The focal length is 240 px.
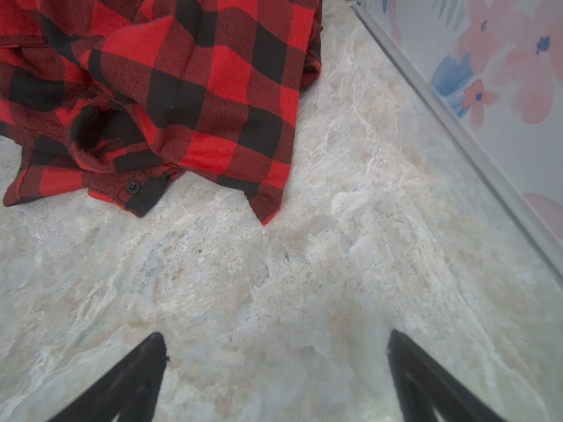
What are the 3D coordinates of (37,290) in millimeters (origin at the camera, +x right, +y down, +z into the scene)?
(-214, 65, 206)

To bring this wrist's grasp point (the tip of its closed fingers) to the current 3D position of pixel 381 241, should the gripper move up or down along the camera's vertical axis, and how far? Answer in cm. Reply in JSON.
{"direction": "up", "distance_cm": 2.6}

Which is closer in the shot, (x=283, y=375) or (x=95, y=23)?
(x=283, y=375)

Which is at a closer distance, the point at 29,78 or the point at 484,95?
the point at 29,78

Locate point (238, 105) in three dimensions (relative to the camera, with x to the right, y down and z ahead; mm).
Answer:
(-38, -84, 203)

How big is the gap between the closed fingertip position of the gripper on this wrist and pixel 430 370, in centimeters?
5.2

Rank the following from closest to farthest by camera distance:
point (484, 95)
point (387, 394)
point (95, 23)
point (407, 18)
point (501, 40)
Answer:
point (387, 394) → point (95, 23) → point (501, 40) → point (484, 95) → point (407, 18)

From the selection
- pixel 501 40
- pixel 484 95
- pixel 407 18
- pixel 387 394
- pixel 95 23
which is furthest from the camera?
pixel 407 18

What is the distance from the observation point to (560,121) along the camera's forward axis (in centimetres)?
21.8

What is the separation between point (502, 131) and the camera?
267 mm

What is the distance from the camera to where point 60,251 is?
0.726 ft

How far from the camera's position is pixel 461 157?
0.774 feet

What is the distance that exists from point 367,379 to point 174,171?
234 millimetres

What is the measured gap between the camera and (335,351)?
171 millimetres

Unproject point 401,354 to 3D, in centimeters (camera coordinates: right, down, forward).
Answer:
(4.3, 4.8, 8.5)

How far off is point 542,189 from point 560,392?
177 mm

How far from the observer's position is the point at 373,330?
17.6cm

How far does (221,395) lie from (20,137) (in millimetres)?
296

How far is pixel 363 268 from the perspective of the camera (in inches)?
7.69

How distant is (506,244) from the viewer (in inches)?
7.71

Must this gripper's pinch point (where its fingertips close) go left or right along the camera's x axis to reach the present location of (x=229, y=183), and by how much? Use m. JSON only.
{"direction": "left", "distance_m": 0.045}

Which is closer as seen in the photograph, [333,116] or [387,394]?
[387,394]

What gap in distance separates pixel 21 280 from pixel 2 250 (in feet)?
0.145

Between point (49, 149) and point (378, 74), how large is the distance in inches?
14.74

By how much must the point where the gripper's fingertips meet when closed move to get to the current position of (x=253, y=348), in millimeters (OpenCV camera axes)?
(-19, 45, 81)

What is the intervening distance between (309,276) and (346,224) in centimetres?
5.5

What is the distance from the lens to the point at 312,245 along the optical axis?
20.6 cm
